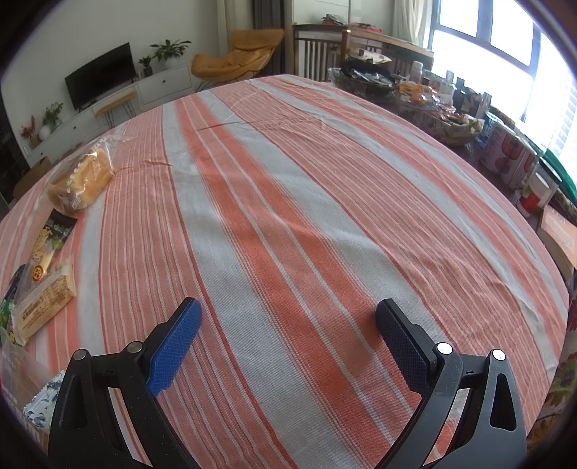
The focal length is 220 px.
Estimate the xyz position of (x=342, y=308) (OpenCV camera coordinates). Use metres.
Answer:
(0.031, 0.037, 0.114)

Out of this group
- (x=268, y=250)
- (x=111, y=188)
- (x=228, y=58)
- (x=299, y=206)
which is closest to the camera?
(x=268, y=250)

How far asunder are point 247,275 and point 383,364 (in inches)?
3.59

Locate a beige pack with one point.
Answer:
(43, 306)

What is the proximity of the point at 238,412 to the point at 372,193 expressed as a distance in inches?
6.88

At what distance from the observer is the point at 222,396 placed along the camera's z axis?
87 millimetres

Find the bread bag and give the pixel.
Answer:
[80, 178]

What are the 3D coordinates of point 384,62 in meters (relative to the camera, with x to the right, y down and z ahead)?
(0.765, -1.369, 1.192)

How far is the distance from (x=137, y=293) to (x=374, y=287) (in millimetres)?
149

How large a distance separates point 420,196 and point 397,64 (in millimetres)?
2950

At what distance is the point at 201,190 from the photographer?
0.572ft

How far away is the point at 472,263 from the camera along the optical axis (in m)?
0.126

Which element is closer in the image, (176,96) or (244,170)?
(244,170)

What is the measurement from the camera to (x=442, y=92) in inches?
16.94

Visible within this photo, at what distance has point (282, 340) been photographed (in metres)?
0.105

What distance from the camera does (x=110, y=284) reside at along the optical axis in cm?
12.2

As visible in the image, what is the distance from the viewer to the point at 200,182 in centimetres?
18.1

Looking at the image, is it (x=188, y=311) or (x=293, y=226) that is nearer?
(x=188, y=311)

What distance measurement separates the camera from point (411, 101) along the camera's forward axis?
0.354 metres
